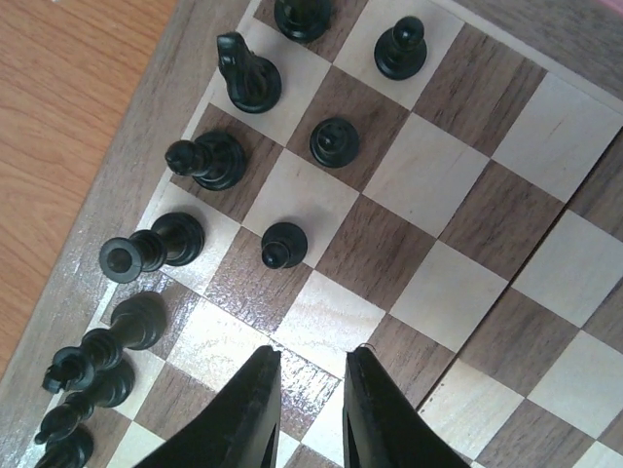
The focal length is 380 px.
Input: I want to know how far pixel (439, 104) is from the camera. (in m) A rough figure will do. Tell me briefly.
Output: Around 0.12 m.
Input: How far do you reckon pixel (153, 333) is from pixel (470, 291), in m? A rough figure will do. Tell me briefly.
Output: Looks like 0.11 m.
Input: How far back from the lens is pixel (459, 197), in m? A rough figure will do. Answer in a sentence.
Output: It's roughly 0.12 m from the lens.
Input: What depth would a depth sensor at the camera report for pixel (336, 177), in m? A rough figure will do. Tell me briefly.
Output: Close to 0.13 m.
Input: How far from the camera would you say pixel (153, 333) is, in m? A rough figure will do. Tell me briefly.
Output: Close to 0.14 m.
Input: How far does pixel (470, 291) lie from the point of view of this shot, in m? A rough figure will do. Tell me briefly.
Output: Close to 0.13 m.
